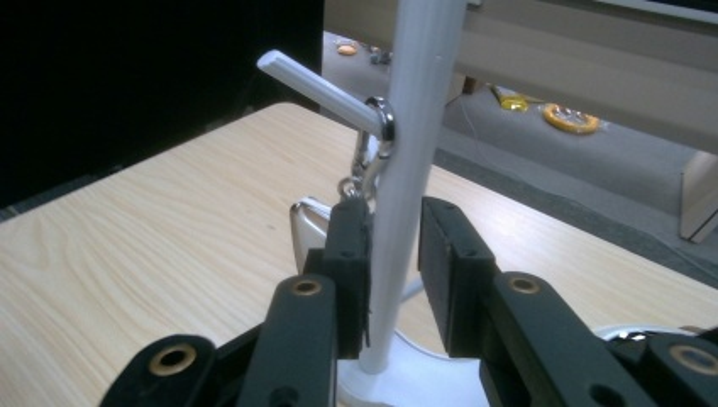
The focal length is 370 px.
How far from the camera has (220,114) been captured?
126.0 cm

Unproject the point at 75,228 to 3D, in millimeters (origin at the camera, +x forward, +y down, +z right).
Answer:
(342, 23, -265)

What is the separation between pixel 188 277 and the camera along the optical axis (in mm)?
309

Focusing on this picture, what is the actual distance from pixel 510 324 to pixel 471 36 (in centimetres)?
167.2

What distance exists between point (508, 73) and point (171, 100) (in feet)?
4.127

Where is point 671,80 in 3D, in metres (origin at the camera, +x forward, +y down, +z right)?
(1.181, -0.396, 1.012)

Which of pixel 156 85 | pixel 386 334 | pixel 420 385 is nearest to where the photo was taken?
pixel 386 334

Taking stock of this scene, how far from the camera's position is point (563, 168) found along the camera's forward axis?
169.4 cm

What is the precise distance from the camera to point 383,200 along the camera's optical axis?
14.9 cm

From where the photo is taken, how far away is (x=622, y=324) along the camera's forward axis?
29.7 cm

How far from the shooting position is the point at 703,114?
1174 mm

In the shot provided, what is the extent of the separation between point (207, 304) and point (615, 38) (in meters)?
1.489

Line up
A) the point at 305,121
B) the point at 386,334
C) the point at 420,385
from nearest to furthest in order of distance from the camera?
the point at 386,334 < the point at 420,385 < the point at 305,121

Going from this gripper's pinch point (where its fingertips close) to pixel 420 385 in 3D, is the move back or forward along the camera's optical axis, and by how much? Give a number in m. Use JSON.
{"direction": "forward", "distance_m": 0.125}

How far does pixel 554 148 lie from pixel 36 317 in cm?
200.6

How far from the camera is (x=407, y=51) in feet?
0.366

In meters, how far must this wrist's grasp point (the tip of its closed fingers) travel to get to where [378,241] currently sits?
0.052

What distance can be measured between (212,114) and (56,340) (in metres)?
1.080

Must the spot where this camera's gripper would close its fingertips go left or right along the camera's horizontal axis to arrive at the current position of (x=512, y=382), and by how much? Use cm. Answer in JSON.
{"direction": "right", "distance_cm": 1.9}

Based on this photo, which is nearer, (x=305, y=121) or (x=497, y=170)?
(x=305, y=121)

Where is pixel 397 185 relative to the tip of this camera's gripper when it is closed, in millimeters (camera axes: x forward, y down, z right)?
(30, -13, 6)

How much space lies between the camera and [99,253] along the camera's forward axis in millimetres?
321

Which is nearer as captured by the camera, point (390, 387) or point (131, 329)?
point (390, 387)

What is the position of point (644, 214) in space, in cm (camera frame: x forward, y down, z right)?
(148.8, 4.6, 116.5)

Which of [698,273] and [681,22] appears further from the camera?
[698,273]

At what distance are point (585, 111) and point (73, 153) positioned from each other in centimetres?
166.4

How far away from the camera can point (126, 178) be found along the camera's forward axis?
0.399m
